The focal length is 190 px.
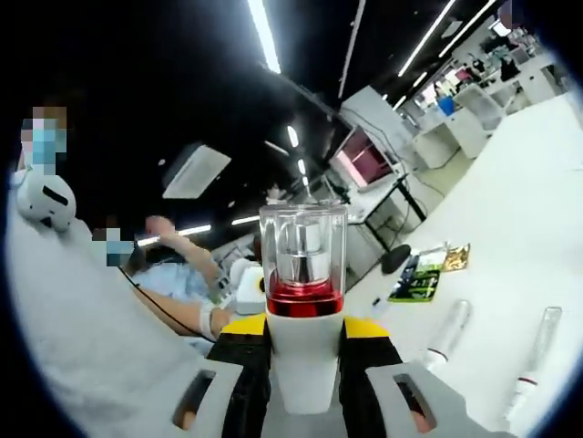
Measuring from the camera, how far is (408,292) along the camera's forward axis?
326 millimetres

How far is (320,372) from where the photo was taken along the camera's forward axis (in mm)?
81

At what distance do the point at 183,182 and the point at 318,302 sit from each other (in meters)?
2.943

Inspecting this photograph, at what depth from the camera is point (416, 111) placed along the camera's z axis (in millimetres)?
3863

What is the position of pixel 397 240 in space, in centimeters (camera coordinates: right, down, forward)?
(110.7, 13.1, 208.5)

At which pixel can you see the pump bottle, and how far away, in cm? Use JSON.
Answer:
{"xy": [301, 302], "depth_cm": 7.9}

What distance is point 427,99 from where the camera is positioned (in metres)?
3.522

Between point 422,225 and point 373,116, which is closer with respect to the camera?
point 422,225

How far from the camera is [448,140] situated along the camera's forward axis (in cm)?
242.9

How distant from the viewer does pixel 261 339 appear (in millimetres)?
75

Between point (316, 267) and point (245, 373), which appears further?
point (316, 267)

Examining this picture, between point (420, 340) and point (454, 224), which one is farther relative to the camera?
point (454, 224)

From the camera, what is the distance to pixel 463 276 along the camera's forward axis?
0.768 ft

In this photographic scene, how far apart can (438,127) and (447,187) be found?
4.451 ft

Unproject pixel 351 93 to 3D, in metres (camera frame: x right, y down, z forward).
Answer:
(1.208, -3.445, 3.911)

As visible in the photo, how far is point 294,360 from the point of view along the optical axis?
80 millimetres

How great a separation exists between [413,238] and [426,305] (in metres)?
0.265

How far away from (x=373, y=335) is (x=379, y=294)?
1.197 ft
